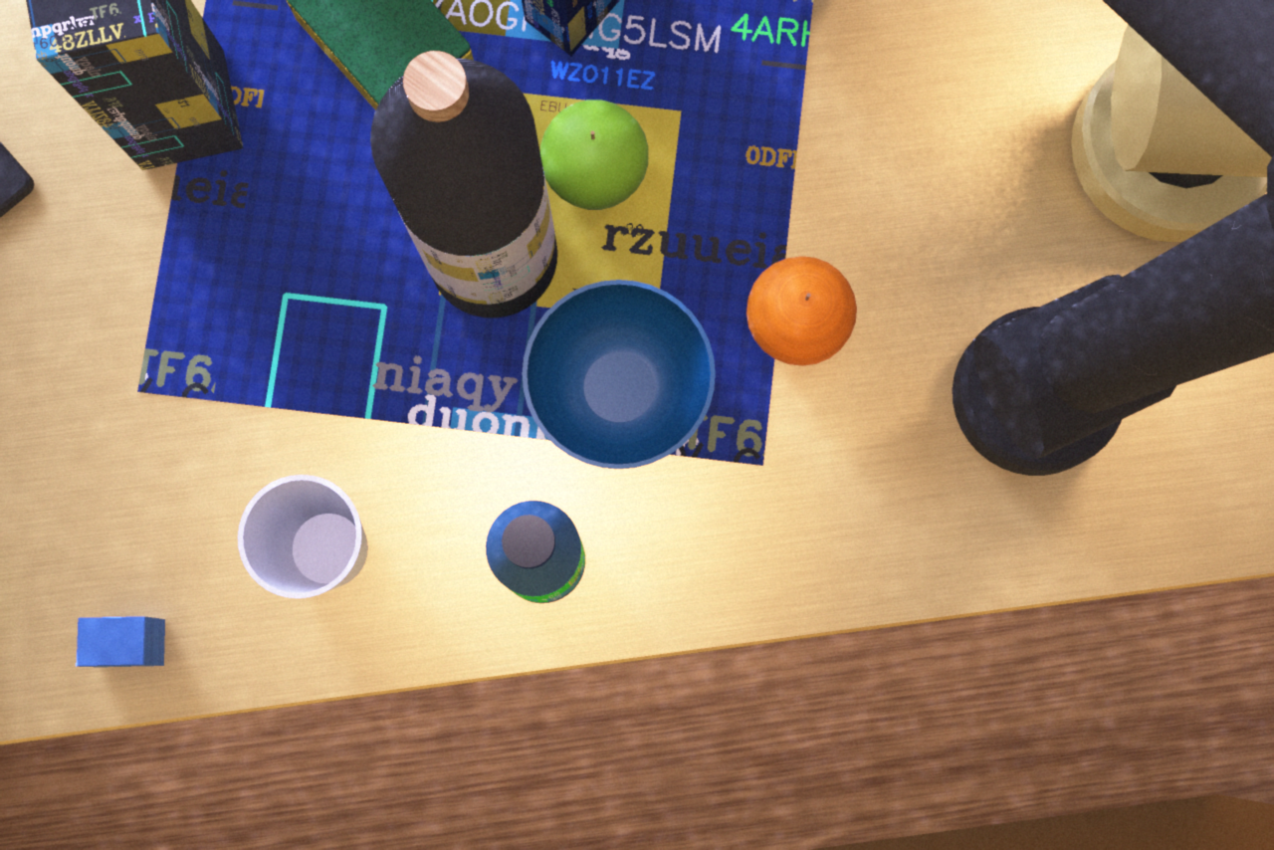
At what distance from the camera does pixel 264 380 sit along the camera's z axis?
1050 mm

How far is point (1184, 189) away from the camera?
1037 mm

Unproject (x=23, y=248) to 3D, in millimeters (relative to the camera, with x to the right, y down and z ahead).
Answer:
(-416, -120, 1067)

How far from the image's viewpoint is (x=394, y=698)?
1.70m

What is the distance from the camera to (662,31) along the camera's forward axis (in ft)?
3.58

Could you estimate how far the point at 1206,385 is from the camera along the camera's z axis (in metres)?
1.05

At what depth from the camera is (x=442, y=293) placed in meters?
1.04

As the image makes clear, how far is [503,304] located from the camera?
102.3 cm

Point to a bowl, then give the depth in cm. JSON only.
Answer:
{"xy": [618, 374], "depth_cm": 104.7}

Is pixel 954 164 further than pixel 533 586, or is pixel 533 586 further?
pixel 954 164

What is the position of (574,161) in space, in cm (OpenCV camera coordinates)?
(-4.0, -16.9, 101.0)

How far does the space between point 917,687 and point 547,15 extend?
3.046 ft

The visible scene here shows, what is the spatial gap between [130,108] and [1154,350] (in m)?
0.62

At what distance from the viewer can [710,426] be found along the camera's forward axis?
104.5cm

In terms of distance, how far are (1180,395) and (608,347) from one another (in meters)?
0.38

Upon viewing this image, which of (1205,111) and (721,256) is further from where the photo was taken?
(721,256)

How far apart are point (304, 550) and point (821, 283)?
0.38 m

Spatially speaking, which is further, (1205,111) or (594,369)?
(594,369)
